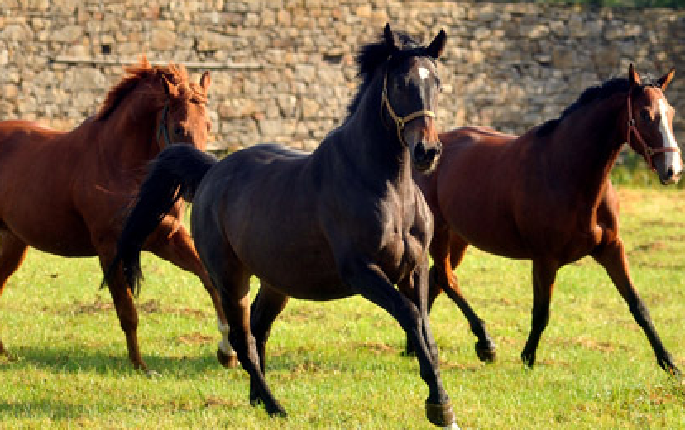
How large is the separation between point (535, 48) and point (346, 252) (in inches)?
1447

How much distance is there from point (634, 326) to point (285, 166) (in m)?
8.62

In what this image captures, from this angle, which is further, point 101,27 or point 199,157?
point 101,27

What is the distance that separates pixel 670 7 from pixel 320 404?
138ft

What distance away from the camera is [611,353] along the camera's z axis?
2058 centimetres

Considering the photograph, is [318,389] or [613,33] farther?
[613,33]

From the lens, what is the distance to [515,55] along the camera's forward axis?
50.2 meters

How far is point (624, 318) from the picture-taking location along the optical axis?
24.4 m

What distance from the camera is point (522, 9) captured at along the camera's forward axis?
5039 cm

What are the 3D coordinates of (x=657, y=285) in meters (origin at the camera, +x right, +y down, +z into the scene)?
(3.58, 0.80, 28.30)

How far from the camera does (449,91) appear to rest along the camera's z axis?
4950 cm

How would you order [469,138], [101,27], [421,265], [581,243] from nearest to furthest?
[421,265] < [581,243] < [469,138] < [101,27]

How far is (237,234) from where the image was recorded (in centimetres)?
1530

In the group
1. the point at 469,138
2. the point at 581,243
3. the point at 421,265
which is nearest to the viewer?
the point at 421,265

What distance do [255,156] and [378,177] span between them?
2342 millimetres

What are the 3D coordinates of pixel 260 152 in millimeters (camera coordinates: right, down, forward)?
(-540, -409, 16366)

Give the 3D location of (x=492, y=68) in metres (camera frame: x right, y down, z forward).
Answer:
(3.01, -2.95, 50.01)

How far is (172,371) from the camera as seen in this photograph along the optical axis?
709 inches

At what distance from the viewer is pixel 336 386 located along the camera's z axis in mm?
16884

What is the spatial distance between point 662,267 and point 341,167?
1746 cm

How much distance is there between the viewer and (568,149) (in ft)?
60.4

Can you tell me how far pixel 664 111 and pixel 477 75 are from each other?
32.2m

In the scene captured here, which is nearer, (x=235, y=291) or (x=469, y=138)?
(x=235, y=291)
